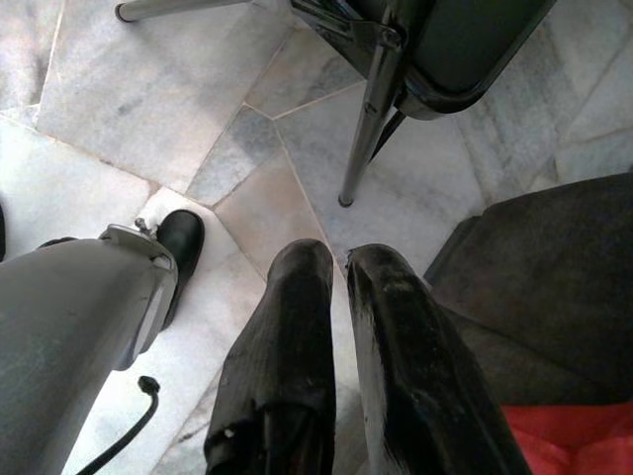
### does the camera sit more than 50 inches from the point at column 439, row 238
no

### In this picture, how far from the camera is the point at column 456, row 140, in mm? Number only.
696

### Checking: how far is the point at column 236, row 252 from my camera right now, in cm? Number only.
64.6

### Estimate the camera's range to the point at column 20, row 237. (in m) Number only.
0.590

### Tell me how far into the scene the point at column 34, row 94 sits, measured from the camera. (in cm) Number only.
58.2

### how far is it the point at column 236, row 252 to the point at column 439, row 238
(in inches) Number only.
14.0

